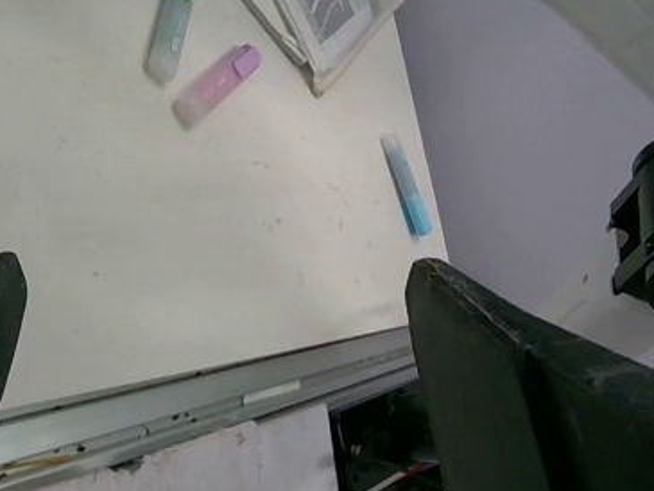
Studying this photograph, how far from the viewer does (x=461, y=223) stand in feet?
3.054

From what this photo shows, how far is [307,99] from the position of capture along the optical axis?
26.51 inches

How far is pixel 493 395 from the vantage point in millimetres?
103

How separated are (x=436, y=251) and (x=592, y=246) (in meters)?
0.178

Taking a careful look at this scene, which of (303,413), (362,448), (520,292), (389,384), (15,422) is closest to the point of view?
(15,422)

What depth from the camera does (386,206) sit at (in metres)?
0.768

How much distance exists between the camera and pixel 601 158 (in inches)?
33.39

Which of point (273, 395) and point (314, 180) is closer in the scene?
point (273, 395)

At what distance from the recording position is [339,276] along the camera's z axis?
66.1 cm

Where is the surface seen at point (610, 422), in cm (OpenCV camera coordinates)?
(2.7, 1.7, 7.2)

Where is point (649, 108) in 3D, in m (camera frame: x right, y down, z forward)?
(0.358, -0.155, 0.823)

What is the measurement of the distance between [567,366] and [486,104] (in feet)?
2.825

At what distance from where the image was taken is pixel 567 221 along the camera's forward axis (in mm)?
868

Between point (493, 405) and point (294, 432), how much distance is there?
472 mm

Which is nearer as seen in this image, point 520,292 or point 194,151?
point 194,151

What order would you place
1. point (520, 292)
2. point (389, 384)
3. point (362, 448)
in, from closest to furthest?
point (362, 448)
point (389, 384)
point (520, 292)

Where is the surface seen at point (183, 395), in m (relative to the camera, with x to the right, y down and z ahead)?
(-0.097, 0.100, 0.474)

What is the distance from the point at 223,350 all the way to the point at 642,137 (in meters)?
0.568

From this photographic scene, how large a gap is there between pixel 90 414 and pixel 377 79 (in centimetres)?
53.4

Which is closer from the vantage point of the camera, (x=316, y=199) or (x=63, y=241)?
(x=63, y=241)

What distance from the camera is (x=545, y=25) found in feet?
2.864

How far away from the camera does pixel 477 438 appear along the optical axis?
109mm

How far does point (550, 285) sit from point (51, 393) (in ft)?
2.131
